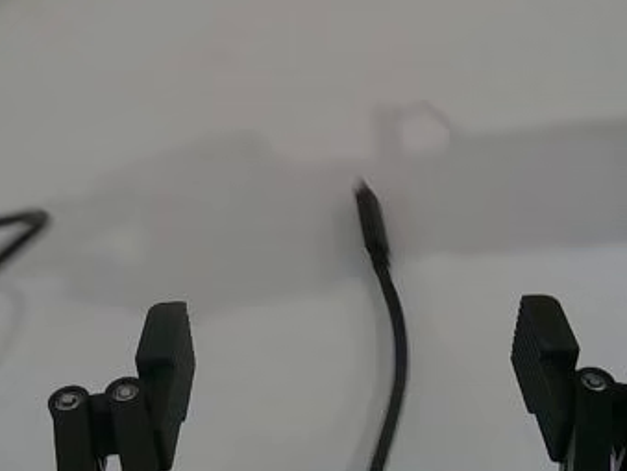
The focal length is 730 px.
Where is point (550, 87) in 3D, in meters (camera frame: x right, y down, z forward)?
(0.138, -0.086, 0.425)

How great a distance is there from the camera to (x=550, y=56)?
44.2cm

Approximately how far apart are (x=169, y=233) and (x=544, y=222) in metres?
0.20

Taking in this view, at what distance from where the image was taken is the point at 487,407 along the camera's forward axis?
0.30 meters

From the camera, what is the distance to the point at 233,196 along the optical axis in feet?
1.34

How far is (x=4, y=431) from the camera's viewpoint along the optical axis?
0.33 meters

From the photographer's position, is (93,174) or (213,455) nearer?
(213,455)

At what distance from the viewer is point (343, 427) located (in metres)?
0.30

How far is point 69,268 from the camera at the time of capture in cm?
39.1

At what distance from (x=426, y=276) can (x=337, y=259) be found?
4.6 cm

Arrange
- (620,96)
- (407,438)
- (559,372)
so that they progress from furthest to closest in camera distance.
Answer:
(620,96)
(407,438)
(559,372)

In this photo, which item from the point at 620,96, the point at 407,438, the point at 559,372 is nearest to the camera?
the point at 559,372

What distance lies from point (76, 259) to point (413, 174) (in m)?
0.19

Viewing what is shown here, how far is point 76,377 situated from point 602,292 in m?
0.25

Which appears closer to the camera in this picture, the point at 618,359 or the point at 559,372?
the point at 559,372

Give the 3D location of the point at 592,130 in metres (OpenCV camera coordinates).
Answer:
(0.152, -0.057, 0.397)

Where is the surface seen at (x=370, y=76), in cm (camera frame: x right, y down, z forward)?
(3.6, -9.9, 46.2)

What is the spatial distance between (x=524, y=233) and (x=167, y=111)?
23.2 cm

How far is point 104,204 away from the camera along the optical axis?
0.42m

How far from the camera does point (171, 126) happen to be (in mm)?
451

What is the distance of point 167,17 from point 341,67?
140 mm

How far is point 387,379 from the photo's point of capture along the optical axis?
31.7 centimetres
